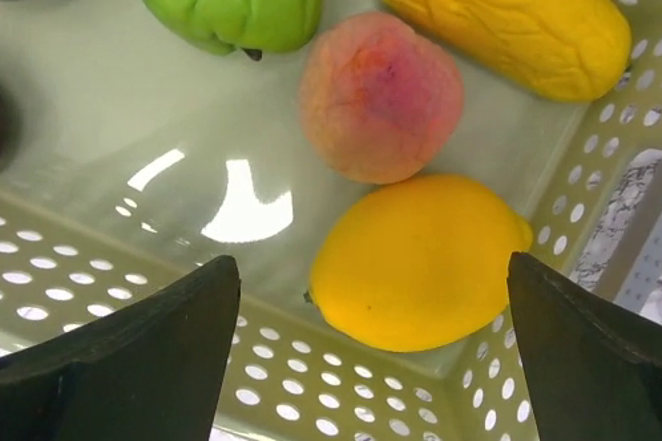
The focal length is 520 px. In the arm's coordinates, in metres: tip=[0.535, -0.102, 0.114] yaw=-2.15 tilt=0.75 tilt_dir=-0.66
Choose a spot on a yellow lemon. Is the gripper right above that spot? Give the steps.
Yellow lemon: at (408, 276)
Going straight down, the gripper lands at: (367, 238)
Offset right in the image ≈ 0.014 m
Offset up in the image ≈ -0.012 m
Image right, in the arm's axes = (cos(yaw), sin(yaw)) = (cos(-2.15), sin(-2.15)) = (-0.547, -0.837)
Image up, in the arm's axes = (-sin(yaw), cos(yaw)) = (0.837, -0.547)
Move = offset right × image right + offset up × image up = 0.014 × (-0.547, -0.837) + (-0.012) × (0.837, -0.547) = (-0.018, -0.005) m
New position = tip + move = (0.535, -0.102) + (-0.018, -0.005) = (0.517, -0.107) m
Length of the move = √((-0.018)² + (-0.005)²) = 0.019 m
Lined up (within 0.02 m)? 0.019 < 0.02, so yes
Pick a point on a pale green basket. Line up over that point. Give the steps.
Pale green basket: at (164, 157)
Going straight down, the gripper lands at: (367, 238)
Offset right in the image ≈ -0.087 m
Offset up in the image ≈ 0.028 m
Image right, in the arm's axes = (cos(yaw), sin(yaw)) = (cos(-2.15), sin(-2.15)) = (-0.547, -0.837)
Image up, in the arm's axes = (-sin(yaw), cos(yaw)) = (0.837, -0.547)
Move = offset right × image right + offset up × image up = -0.087 × (-0.547, -0.837) + 0.028 × (0.837, -0.547) = (0.071, 0.058) m
New position = tip + move = (0.535, -0.102) + (0.071, 0.058) = (0.606, -0.044) m
Length of the move = √(0.071² + 0.058²) = 0.092 m
Lined up already (within 0.02 m)? 0.092 ≥ 0.02, so no
